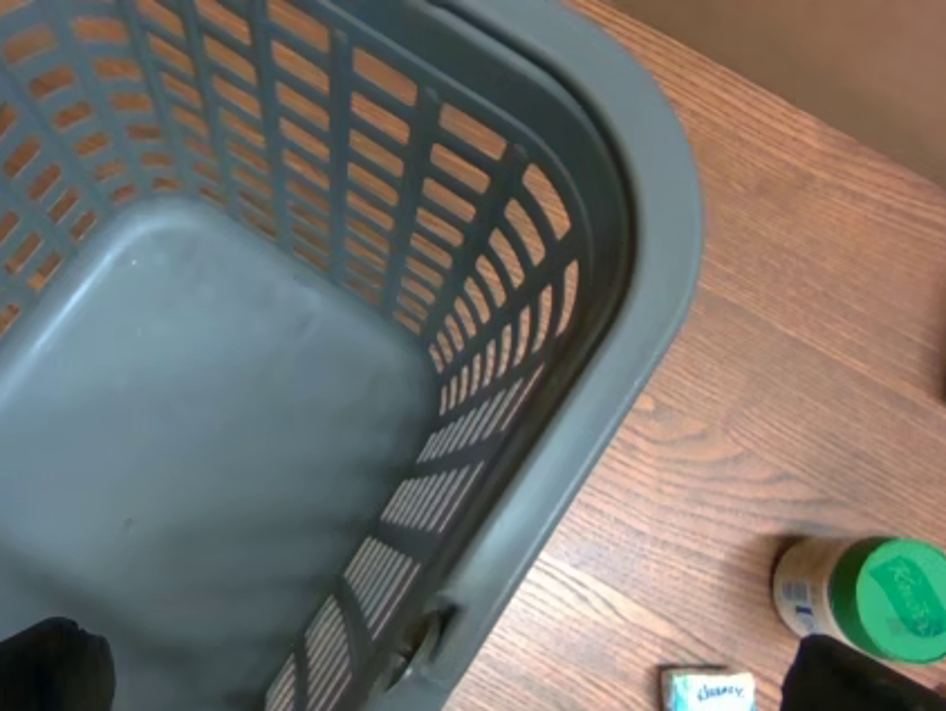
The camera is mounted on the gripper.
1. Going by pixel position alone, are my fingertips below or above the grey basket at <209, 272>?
Below
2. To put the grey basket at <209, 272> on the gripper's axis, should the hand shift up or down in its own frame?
down
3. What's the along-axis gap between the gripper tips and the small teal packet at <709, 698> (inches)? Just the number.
9.1
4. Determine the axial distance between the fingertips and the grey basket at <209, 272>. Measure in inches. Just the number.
14.0
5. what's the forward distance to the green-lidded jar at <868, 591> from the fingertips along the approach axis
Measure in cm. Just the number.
23.0
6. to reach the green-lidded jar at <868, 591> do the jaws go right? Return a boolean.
True
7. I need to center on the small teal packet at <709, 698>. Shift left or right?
right
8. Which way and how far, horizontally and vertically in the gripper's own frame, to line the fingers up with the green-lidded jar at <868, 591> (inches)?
right 9.0, down 7.3
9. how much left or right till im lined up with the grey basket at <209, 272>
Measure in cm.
left 13.8
